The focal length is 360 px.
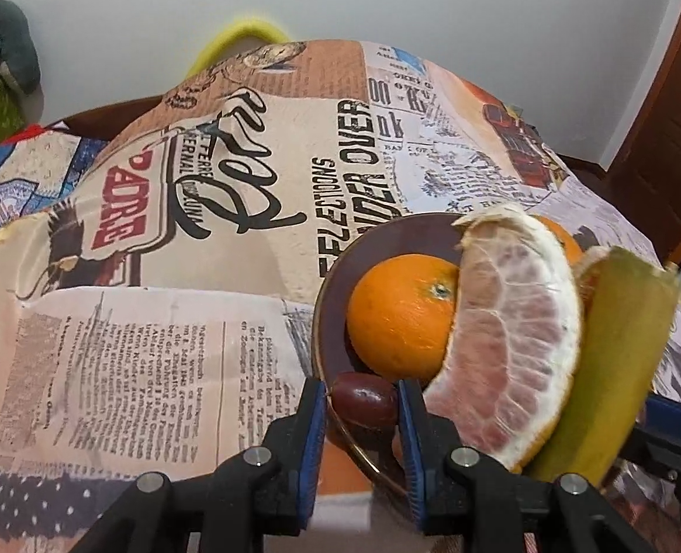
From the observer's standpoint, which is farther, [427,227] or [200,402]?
[427,227]

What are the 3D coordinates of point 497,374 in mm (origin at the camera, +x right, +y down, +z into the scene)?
(55, 34, 114)

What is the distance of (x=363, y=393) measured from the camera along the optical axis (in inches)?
4.51

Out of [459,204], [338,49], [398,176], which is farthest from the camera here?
[338,49]

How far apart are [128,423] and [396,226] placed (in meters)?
0.183

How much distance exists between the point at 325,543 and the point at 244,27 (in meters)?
1.393

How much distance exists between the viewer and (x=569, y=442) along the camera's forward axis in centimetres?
10.2

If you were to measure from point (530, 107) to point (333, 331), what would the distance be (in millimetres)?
1889

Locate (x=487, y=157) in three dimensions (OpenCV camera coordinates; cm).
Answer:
(17.1, -14.2, 38.3)

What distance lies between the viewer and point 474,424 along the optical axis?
0.369ft

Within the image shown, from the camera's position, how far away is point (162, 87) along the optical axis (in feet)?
3.711

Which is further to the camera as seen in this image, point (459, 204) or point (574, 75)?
point (574, 75)

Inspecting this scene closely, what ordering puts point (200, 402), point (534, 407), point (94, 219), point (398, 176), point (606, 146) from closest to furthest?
point (534, 407) < point (200, 402) < point (94, 219) < point (398, 176) < point (606, 146)

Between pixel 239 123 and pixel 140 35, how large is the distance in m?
1.136

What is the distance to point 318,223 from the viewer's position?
0.774ft

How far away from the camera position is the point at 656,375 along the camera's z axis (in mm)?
174

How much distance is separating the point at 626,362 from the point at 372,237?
0.152 m

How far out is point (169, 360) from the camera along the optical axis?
0.483 feet

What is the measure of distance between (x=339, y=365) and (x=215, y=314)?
64mm

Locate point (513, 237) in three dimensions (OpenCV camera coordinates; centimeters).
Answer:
(6.5, -1.6, 12.4)

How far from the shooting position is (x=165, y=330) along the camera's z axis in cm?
15.5

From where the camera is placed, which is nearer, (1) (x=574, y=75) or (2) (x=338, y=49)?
(2) (x=338, y=49)

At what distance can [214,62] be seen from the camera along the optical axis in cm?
109.7
